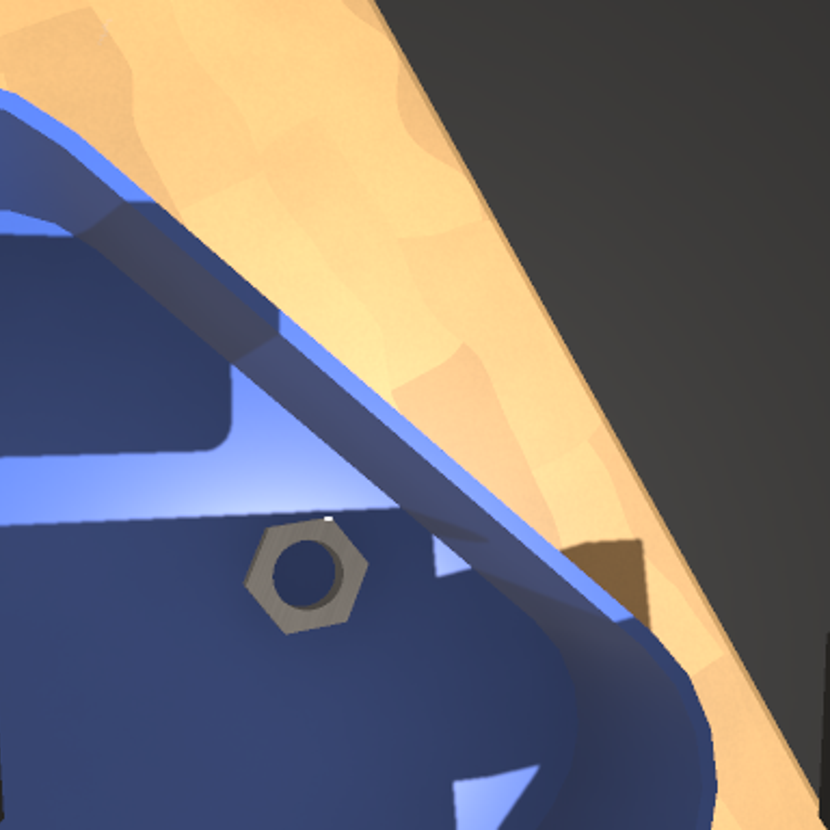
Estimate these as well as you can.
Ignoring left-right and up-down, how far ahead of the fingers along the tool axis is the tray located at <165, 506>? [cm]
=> about 3.7 cm
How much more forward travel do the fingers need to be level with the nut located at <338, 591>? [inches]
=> about 1.3 in
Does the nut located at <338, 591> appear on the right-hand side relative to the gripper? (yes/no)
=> no
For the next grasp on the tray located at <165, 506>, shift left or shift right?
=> left
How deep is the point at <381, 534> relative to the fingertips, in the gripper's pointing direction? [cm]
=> about 4.6 cm
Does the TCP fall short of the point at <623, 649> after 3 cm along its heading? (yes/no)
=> no
